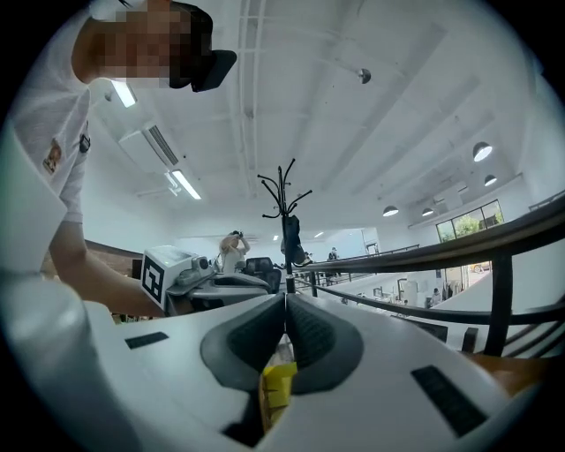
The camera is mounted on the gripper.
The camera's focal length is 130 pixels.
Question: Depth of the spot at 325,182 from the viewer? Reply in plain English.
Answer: The spot at 325,182 appears at a camera distance of 4.6 m.

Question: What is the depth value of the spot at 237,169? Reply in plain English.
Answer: The depth of the spot at 237,169 is 3.5 m.

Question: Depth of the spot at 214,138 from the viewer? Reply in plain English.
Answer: The spot at 214,138 sits 2.4 m from the camera.

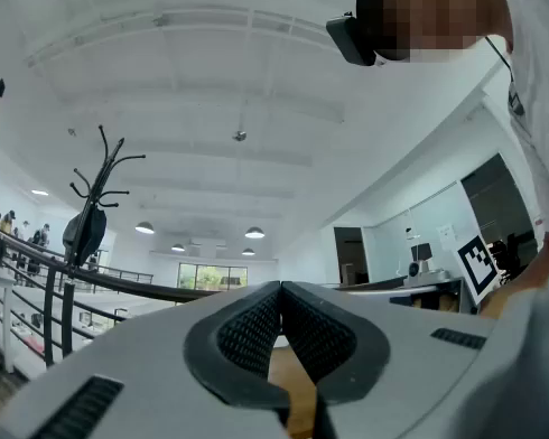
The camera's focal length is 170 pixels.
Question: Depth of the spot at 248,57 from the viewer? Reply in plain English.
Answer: The spot at 248,57 appears at a camera distance of 1.8 m.

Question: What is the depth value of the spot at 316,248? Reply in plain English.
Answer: The depth of the spot at 316,248 is 4.7 m.

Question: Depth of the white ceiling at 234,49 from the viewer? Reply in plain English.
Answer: The white ceiling at 234,49 sits 1.7 m from the camera.

